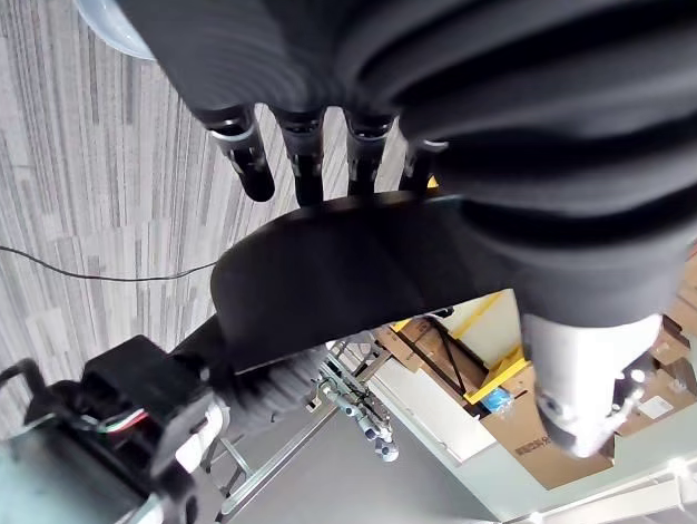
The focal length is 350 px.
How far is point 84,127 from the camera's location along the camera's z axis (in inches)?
27.17

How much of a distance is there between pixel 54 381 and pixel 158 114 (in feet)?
2.984

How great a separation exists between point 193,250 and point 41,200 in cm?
42.5

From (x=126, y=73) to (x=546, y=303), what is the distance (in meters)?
0.833

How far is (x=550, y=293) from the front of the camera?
0.097m

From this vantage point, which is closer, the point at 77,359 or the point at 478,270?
the point at 478,270

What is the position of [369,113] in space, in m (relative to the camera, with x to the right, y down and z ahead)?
(0.006, -0.040, 0.096)

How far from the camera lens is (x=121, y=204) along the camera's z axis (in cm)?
85.1

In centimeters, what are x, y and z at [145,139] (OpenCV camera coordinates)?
(-44.6, -26.6, 78.7)

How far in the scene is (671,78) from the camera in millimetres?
43

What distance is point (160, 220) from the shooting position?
0.955 metres

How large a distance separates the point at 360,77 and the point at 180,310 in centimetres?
138.8

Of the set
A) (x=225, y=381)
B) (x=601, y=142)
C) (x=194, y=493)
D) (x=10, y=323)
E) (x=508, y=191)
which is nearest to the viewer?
(x=601, y=142)

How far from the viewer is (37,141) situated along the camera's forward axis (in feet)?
2.128

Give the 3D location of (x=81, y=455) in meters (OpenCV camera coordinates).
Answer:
(-0.121, 0.088, 0.153)

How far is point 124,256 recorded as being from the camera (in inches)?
37.42

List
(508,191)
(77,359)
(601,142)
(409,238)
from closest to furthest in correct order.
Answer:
(601,142)
(508,191)
(409,238)
(77,359)

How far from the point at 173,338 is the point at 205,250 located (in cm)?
46.7

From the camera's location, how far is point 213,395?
211mm

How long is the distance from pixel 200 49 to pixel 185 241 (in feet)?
3.607

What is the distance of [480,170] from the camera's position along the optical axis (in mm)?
82

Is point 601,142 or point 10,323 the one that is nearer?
point 601,142
